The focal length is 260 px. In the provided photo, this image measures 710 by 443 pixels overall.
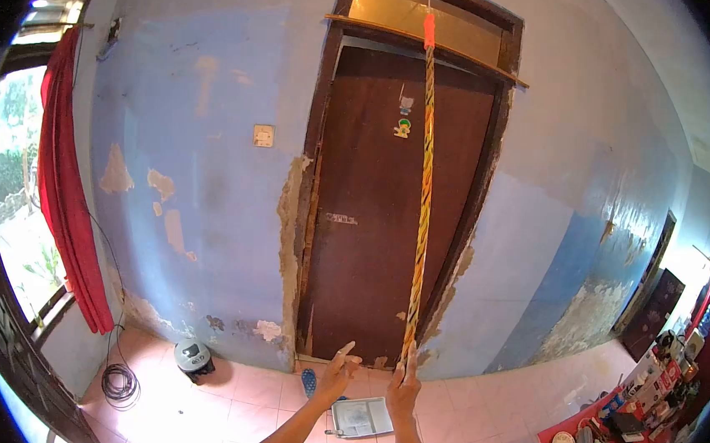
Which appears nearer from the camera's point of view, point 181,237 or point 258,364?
point 181,237

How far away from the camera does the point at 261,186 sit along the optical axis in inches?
39.87

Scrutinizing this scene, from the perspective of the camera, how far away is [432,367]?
1497mm

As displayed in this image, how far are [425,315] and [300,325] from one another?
0.797 m

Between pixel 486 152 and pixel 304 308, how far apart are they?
52.46 inches

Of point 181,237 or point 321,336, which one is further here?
point 321,336

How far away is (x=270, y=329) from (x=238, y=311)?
206mm

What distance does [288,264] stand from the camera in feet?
3.772

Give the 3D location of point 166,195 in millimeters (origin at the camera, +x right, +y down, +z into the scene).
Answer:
(-894, -130, 975)

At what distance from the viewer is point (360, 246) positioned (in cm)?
130.5

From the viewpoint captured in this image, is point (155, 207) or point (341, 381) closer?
point (341, 381)

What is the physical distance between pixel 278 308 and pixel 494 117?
140.3 centimetres

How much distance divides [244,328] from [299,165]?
3.185 ft

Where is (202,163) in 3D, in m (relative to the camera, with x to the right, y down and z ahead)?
(-0.650, -0.252, 0.942)

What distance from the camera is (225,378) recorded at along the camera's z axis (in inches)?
49.02

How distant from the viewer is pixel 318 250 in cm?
134.6

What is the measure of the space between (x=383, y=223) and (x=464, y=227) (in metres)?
0.395

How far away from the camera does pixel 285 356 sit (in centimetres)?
140.1

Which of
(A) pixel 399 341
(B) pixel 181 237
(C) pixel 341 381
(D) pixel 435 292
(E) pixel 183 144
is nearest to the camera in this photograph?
(C) pixel 341 381

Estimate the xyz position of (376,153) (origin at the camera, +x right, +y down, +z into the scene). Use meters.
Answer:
(0.096, -0.308, 1.135)

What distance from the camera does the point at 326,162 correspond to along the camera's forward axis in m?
1.174

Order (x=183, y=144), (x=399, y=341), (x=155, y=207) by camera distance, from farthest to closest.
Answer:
(x=399, y=341) → (x=155, y=207) → (x=183, y=144)

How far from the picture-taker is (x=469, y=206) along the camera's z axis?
3.666 ft
